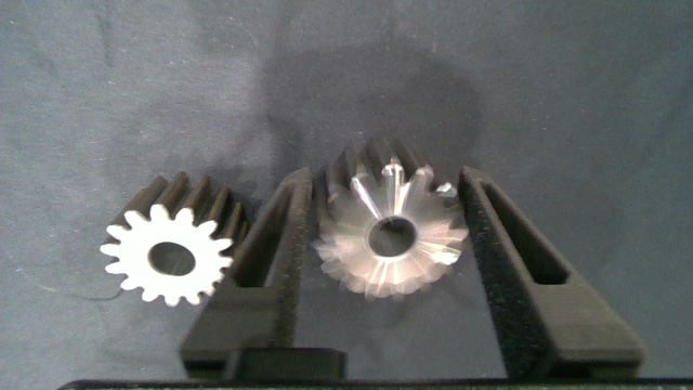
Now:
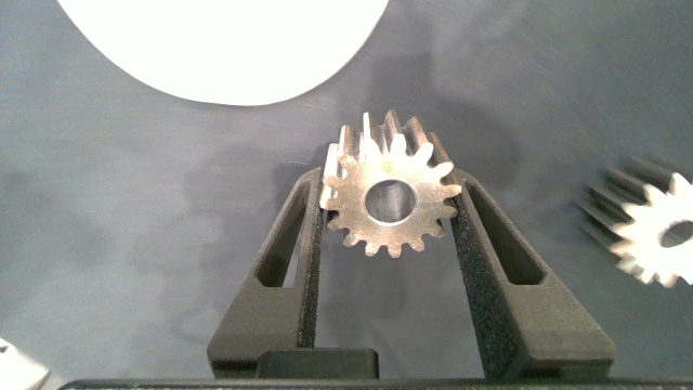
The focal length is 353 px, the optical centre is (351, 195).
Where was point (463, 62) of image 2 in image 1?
[110, 56]
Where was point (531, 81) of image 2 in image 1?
[214, 64]
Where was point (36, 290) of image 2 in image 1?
out of view
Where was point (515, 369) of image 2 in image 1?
on the gripper
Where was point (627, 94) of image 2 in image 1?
[344, 56]
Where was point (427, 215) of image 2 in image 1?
moved
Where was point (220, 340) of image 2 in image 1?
on the gripper
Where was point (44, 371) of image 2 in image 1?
out of view
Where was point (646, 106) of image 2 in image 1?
[374, 66]
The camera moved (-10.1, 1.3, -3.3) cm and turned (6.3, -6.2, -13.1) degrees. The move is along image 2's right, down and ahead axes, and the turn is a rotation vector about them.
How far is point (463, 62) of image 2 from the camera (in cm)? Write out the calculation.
In image 1: (110, 56)
Lens distortion: small
With the camera's turn undone = (110, 56) rotated by (-6.3, 6.2, 13.1) degrees = (199, 64)
Disparity in x = 199 - 463 = -264 px
Pixels from centre = 199 - 351 = -152 px
Depth = (focal length * move right - pixels from centre * move ahead) / disparity = (353 * (-10.1) - (-152) * (-3.3)) / (-264) = (-3565.3 - 501.6) / (-264) = -4066.9 / (-264) = 15.4 cm
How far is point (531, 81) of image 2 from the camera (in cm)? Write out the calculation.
In image 1: (214, 64)
Lens distortion: small
With the camera's turn undone = (214, 64) rotated by (-6.3, 6.2, 13.1) degrees = (287, 88)
Disparity in x = 287 - 531 = -244 px
Pixels from centre = 287 - 351 = -64 px
Depth = (focal length * move right - pixels from centre * move ahead) / disparity = (353 * (-10.1) - (-64) * (-3.3)) / (-244) = (-3565.3 - 211.2) / (-244) = -3776.5 / (-244) = 15.5 cm
